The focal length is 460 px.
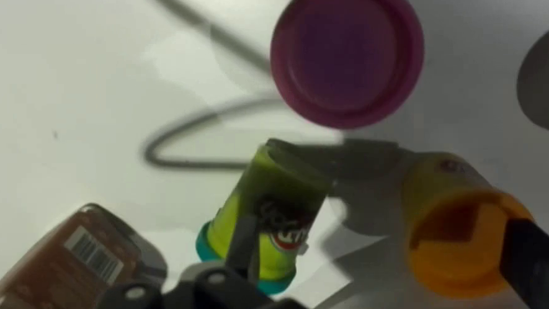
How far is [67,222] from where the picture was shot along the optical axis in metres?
0.23

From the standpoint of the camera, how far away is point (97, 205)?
24.9 centimetres

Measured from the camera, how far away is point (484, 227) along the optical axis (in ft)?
0.57

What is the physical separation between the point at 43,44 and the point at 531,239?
215 mm

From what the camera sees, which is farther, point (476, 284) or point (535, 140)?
point (535, 140)

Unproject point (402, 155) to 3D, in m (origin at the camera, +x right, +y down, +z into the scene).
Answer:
(0.063, 0.000, 0.223)

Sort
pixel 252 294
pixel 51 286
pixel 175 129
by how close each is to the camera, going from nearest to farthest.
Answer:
pixel 252 294 → pixel 51 286 → pixel 175 129

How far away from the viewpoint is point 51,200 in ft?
0.82

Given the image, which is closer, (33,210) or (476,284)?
(476,284)

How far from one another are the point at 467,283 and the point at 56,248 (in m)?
0.18

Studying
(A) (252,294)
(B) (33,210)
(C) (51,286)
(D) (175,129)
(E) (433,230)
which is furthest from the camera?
(B) (33,210)

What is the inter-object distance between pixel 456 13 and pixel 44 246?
211 millimetres

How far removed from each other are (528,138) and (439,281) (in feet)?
0.29

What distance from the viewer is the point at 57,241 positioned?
217 millimetres

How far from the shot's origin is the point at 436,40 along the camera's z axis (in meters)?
0.20

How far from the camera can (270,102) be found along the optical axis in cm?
21.8

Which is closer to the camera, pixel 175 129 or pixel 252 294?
pixel 252 294

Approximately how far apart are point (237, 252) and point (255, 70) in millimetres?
105

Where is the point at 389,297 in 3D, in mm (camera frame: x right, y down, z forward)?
(67, 83, 258)

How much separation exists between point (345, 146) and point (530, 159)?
0.09 meters

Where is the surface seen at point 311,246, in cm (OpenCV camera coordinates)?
(2.0, 5.1, 24.8)

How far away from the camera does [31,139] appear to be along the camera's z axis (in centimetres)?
23.6

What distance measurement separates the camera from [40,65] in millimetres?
220
